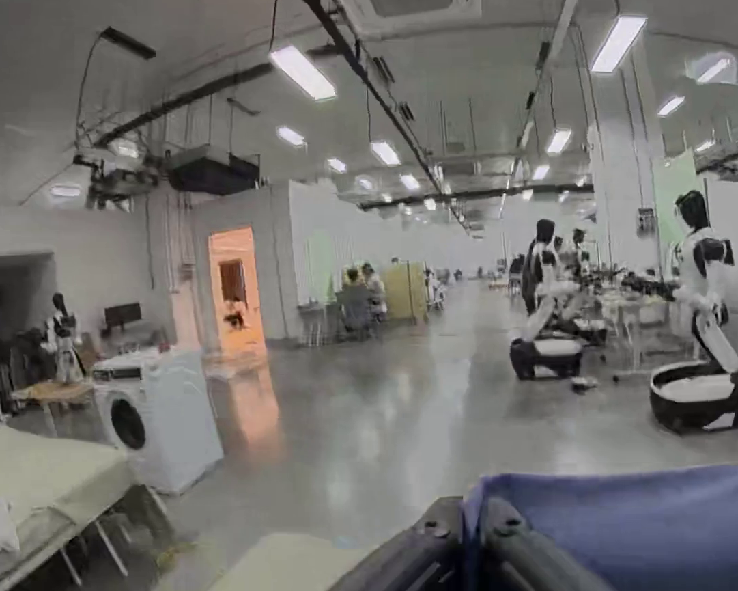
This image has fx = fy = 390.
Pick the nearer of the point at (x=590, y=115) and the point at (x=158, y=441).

the point at (x=158, y=441)

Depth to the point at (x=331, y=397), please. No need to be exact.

13 feet

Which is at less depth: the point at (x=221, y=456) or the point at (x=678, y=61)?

the point at (x=221, y=456)

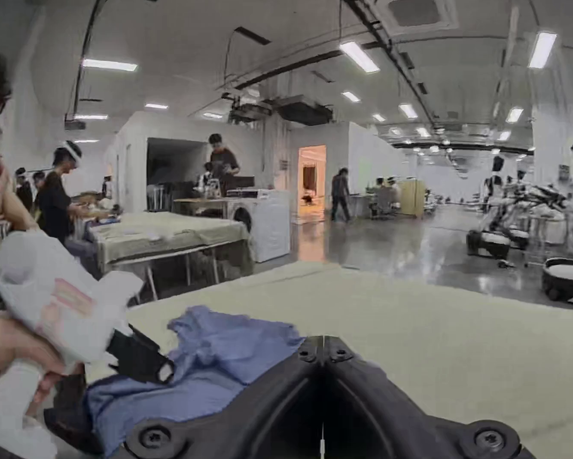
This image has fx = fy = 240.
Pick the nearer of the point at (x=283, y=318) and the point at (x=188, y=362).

the point at (x=188, y=362)

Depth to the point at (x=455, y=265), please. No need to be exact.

8 feet

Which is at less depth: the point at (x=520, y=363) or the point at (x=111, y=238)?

the point at (x=520, y=363)

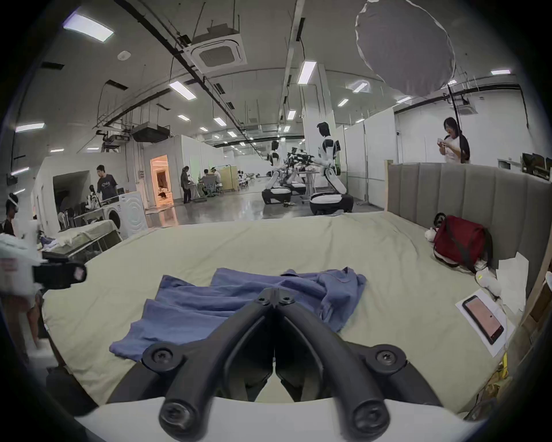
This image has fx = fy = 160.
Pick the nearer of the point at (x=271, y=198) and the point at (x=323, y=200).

the point at (x=323, y=200)

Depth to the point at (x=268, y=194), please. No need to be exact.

13 feet

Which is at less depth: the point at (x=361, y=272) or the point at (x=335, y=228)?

the point at (x=361, y=272)

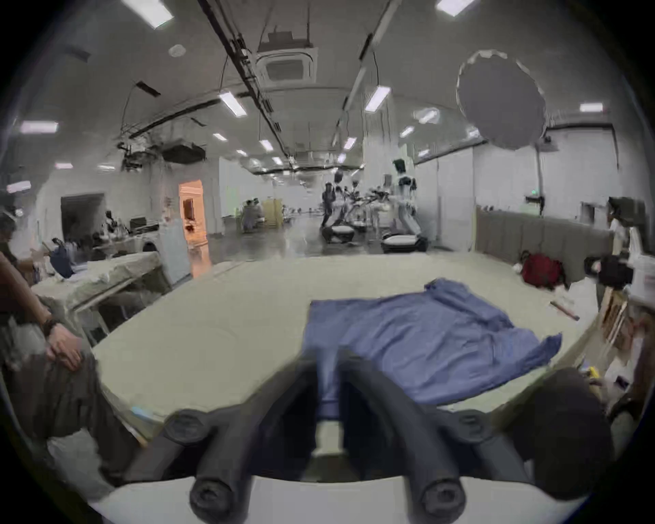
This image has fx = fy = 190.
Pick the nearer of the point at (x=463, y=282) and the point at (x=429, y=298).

the point at (x=429, y=298)

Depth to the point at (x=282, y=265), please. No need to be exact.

4 feet

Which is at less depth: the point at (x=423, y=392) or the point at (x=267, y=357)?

the point at (x=423, y=392)

